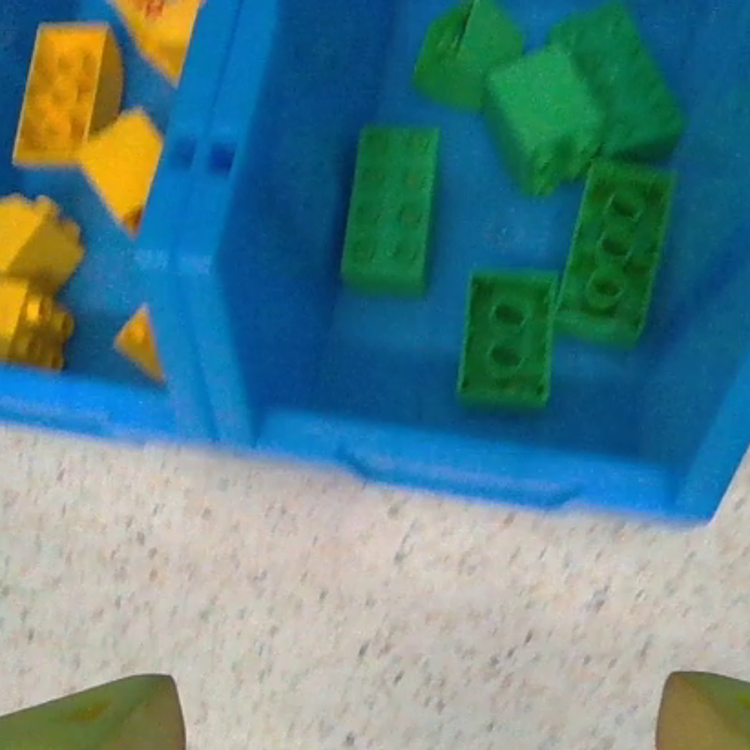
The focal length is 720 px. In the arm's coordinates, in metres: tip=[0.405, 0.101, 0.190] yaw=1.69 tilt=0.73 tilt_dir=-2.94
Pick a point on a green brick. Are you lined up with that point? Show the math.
Green brick: at (395, 181)
Going straight down, the gripper lands at: (454, 666)
Offset right in the picture: about -0.017 m
Offset up in the picture: about 0.182 m
Picture right, in the arm's axes = (cos(yaw), sin(yaw)) = (cos(1.69), sin(1.69)) = (-0.119, 0.993)
Picture up, in the arm's axes = (-sin(yaw), cos(yaw)) = (-0.993, -0.119)
Move = offset right * picture right + offset up * picture up = -0.017 * (-0.119, 0.993) + 0.182 * (-0.993, -0.119) = (-0.179, -0.039) m
New position = tip + move = (0.405, 0.101) + (-0.179, -0.039) = (0.226, 0.062) m
Length of the move = sqrt((-0.179)^2 + (-0.039)^2) = 0.183 m
Lined up (within 0.02 m)? 0.183 >= 0.02, so no
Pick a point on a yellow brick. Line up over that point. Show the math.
Yellow brick: at (73, 86)
Going straight down, the gripper lands at: (454, 666)
Offset right in the picture: about -0.152 m
Offset up in the picture: about 0.234 m
Picture right, in the arm's axes = (cos(yaw), sin(yaw)) = (cos(1.69), sin(1.69)) = (-0.119, 0.993)
Picture up, in the arm's axes = (-sin(yaw), cos(yaw)) = (-0.993, -0.119)
Move = offset right * picture right + offset up * picture up = -0.152 * (-0.119, 0.993) + 0.234 * (-0.993, -0.119) = (-0.214, -0.179) m
New position = tip + move = (0.405, 0.101) + (-0.214, -0.179) = (0.191, -0.078) m
Length of the move = sqrt((-0.214)^2 + (-0.179)^2) = 0.279 m
Already lined up (within 0.02 m)? 0.279 >= 0.02, so no
